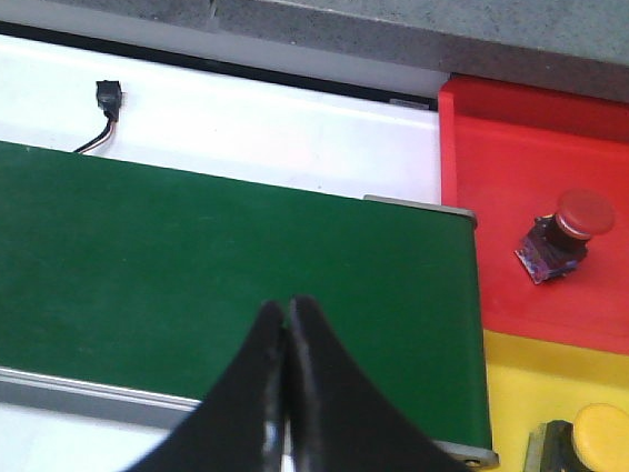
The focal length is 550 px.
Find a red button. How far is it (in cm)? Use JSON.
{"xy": [585, 210], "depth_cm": 37.4}
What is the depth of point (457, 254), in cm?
35.5
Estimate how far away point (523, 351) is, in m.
0.373
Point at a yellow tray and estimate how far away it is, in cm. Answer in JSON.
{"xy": [540, 382], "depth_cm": 37.8}
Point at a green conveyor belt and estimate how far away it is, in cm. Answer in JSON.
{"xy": [116, 272], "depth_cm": 32.7}
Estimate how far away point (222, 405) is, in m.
0.074
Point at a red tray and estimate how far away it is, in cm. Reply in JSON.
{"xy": [518, 144], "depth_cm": 51.5}
